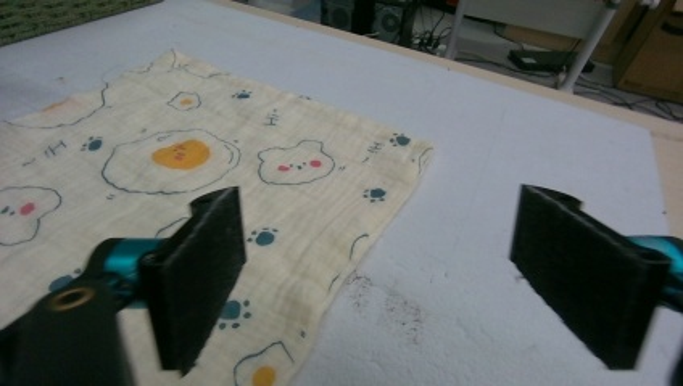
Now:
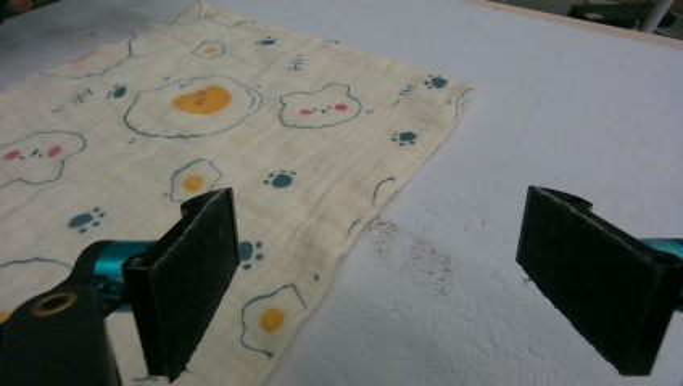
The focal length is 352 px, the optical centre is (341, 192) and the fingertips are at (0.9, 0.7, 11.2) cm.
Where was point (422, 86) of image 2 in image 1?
[388, 144]
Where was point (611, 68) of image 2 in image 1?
[546, 128]
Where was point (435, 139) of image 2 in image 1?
[402, 195]
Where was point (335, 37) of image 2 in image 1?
[306, 93]
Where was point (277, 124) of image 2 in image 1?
[257, 180]
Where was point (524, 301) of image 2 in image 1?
[484, 346]
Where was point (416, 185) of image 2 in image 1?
[387, 240]
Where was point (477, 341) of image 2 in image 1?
[446, 385]
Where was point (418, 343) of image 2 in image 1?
out of view
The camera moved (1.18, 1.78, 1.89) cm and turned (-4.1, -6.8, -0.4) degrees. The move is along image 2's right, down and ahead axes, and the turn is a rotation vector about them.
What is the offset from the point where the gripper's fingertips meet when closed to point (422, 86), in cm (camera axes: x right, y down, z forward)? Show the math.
Match in image 1: (388, 144)
Lens distortion: small
Without the rotation = (388, 144) rotated by (4.1, 6.8, 0.4) degrees = (433, 117)
Disparity in y = 117 − 86 = 31 px
Pixels from centre = 117 − 192 = -75 px
Depth = (focal length × move down − pixels from centre × move ahead) / disparity = (352 × 1.78 − (-75) × 1.89) / 31 = (626.56 − (-141.75)) / 31 = 768.31 / 31 = 24.8 cm
Right of the camera = (x − centre x) × depth / focal length = (422 − 341) × 24.8 / 352 = 5.7 cm
Down from the camera = (y − centre y) × depth / focal length = (86 − 192) × 24.8 / 352 = -7.5 cm
Offset = (right, down, depth) − fingertips = (5.7, -7.5, 24.8) − (0.9, 0.7, 11.2) = (4.8, -8.2, 13.6) cm
If I closed now, would that point be between the fingertips? no
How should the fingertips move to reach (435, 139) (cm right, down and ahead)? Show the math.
Match in image 1: (402, 195)
Lens distortion: small
Without the rotation = (402, 195) rotated by (4.1, 6.8, 0.4) degrees = (446, 170)
Disparity in y = 170 − 139 = 31 px
Pixels from centre = 170 − 192 = -22 px
Depth = (focal length × move down − pixels from centre × move ahead) / disparity = (352 × 1.78 − (-22) × 1.89) / 31 = (626.56 − (-41.58)) / 31 = 668.14 / 31 = 21.6 cm
Right of the camera = (x − centre x) × depth / focal length = (435 − 341) × 21.6 / 352 = 5.8 cm
Down from the camera = (y − centre y) × depth / focal length = (139 − 192) × 21.6 / 352 = -3.3 cm
Offset = (right, down, depth) − fingertips = (5.8, -3.3, 21.6) − (0.9, 0.7, 11.2) = (4.9, -4.0, 10.4) cm
If I closed now, would that point be between the fingertips? no
